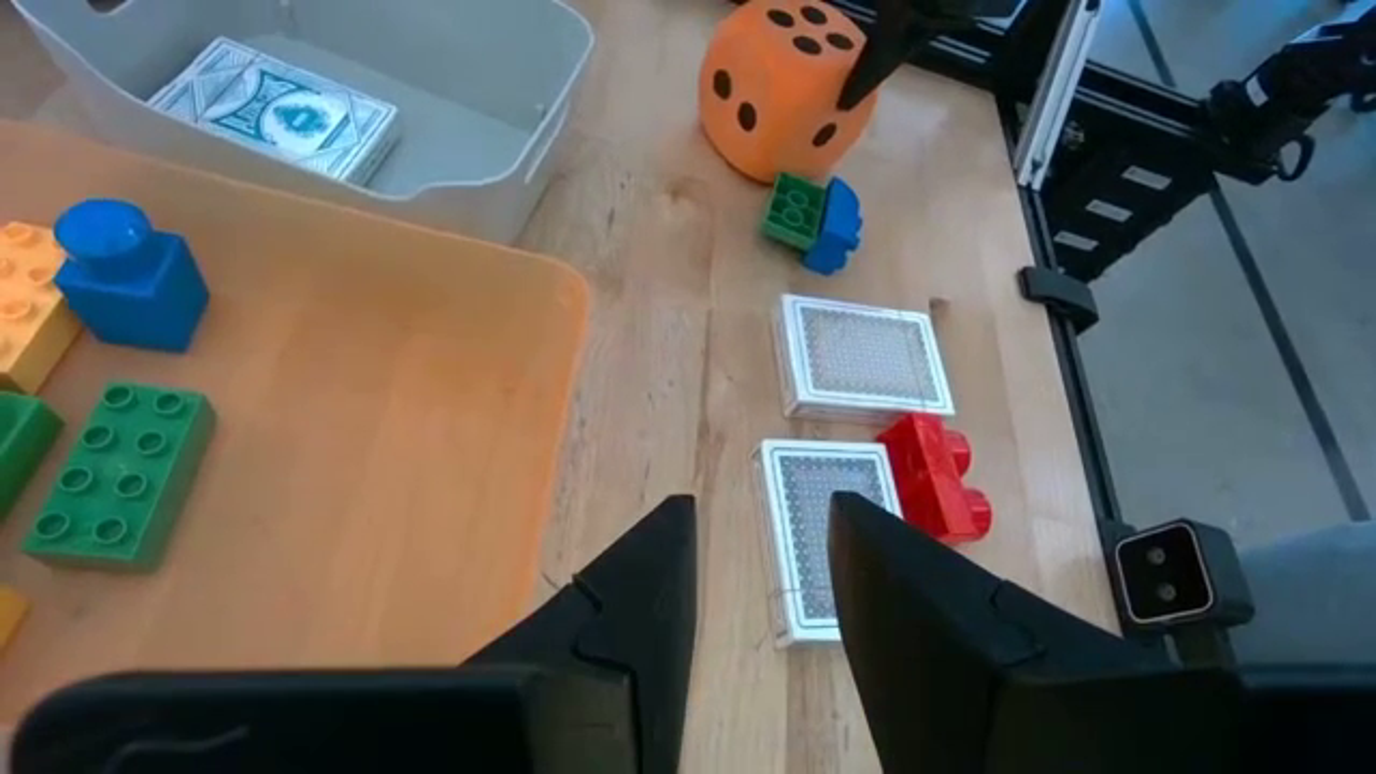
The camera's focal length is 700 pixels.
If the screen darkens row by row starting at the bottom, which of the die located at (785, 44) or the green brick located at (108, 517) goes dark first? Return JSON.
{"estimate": "the green brick"}
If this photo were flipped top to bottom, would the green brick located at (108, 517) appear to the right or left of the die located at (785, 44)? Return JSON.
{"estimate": "left"}
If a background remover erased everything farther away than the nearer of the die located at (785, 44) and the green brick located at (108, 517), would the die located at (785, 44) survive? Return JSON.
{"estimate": "no"}
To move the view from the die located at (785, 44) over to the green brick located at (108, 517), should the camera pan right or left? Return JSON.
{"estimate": "left"}
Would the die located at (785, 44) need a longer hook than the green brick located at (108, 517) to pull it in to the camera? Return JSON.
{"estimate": "yes"}
